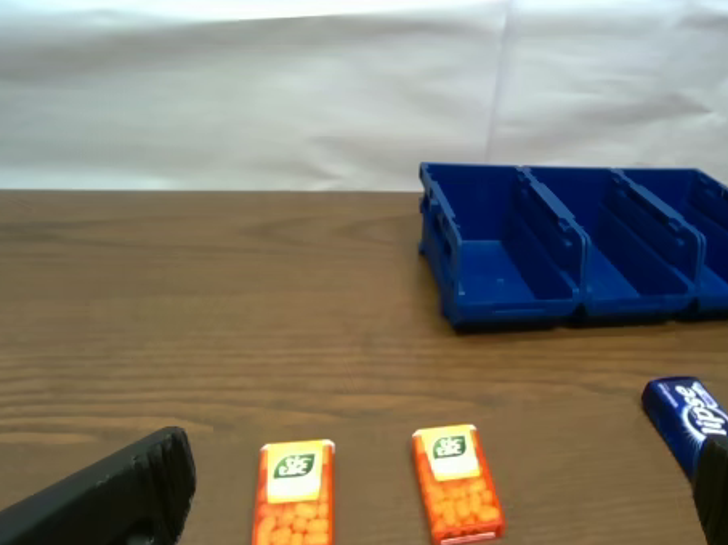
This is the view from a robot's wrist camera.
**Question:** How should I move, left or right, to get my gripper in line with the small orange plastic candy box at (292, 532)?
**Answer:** I'm going with left.

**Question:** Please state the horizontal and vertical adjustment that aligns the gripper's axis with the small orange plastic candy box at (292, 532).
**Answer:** It's 2.8 in to the left and 5.6 in down in the gripper's frame.

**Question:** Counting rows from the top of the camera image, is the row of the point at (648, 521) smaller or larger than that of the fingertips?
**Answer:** The row number is larger for the point at (648, 521).

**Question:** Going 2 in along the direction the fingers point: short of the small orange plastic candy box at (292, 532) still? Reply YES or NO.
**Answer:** YES

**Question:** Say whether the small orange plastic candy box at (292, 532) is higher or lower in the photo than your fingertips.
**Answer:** The small orange plastic candy box at (292, 532) is lower in the photo.

